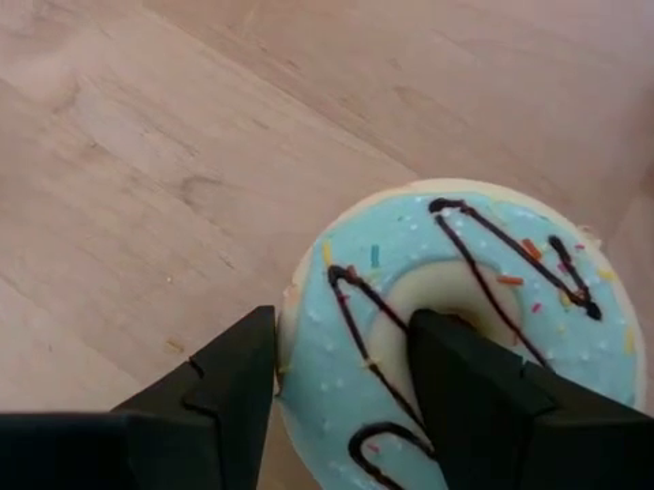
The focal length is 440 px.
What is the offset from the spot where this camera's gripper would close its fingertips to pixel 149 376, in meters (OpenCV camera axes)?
(-0.053, 0.018, 0.010)

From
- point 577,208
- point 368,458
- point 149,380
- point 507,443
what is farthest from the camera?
point 577,208

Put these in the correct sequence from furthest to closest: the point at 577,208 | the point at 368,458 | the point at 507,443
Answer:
1. the point at 577,208
2. the point at 368,458
3. the point at 507,443

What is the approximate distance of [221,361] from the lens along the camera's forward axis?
0.073 meters

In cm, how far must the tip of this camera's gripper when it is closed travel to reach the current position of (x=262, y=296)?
2.9

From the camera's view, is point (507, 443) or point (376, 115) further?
point (376, 115)

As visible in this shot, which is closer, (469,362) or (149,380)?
(469,362)

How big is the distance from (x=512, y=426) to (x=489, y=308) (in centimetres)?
3.6

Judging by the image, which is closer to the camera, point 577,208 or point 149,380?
point 149,380

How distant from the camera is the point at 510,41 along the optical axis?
157 mm

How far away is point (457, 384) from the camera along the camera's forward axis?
0.080 m

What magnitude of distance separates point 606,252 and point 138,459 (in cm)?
14.4

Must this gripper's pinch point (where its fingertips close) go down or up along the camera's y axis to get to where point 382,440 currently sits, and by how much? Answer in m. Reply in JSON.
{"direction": "down", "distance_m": 0.022}

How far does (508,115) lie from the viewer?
0.149 metres

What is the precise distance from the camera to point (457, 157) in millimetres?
144

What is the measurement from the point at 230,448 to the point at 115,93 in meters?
0.126

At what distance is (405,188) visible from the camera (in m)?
0.101

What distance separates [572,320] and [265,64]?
11.9 centimetres

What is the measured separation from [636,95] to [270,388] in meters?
0.154

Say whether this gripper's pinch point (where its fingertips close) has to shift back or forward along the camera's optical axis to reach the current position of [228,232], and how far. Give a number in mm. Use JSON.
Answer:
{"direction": "forward", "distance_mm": 23}

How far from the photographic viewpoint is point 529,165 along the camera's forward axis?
0.144 meters

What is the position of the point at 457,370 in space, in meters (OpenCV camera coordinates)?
(0.023, 0.022, 0.080)

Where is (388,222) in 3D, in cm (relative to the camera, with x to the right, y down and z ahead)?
(1.3, -0.5, 9.8)

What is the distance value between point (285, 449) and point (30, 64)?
0.494 ft

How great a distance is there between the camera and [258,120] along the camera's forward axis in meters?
0.143

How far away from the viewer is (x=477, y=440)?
73 mm

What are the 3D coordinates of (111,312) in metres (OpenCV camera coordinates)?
(-0.063, 0.020, 0.123)
